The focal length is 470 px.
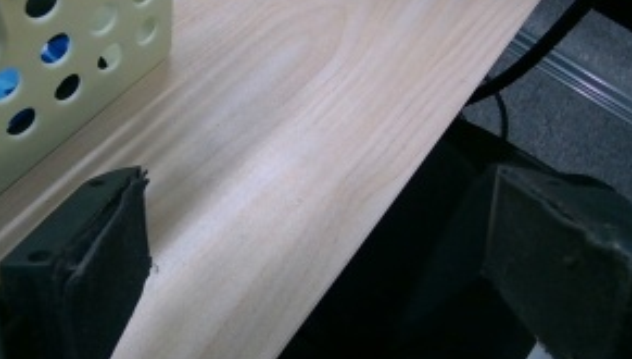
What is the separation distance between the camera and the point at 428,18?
20.4 cm

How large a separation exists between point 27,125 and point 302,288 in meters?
0.087

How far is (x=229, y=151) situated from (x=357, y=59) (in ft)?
0.217

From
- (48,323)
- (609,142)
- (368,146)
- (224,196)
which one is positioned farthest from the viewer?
(609,142)

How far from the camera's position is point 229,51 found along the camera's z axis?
0.170 meters

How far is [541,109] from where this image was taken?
51.87 inches

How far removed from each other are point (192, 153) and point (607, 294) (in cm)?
11.4

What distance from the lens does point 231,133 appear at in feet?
0.505

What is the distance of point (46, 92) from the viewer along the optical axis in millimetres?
115

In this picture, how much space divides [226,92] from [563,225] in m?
0.116

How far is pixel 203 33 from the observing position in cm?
17.1

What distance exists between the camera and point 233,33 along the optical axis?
17.5cm

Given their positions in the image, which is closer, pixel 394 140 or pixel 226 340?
pixel 226 340

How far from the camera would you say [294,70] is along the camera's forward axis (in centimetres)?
17.3

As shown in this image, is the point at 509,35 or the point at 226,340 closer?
the point at 226,340

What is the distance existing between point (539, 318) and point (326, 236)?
71 mm

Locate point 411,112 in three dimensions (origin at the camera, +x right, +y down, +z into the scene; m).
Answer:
(0.035, -0.025, 0.176)

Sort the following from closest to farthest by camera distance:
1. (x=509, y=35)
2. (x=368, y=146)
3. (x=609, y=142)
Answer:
(x=368, y=146), (x=509, y=35), (x=609, y=142)

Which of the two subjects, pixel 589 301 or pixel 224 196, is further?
pixel 224 196

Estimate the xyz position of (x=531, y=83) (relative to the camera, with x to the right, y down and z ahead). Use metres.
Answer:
(0.600, -0.269, 1.356)

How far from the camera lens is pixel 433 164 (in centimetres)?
30.1

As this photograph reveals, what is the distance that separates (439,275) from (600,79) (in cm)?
143.6

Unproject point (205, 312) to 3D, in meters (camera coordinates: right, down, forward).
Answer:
(-0.030, 0.035, 0.126)
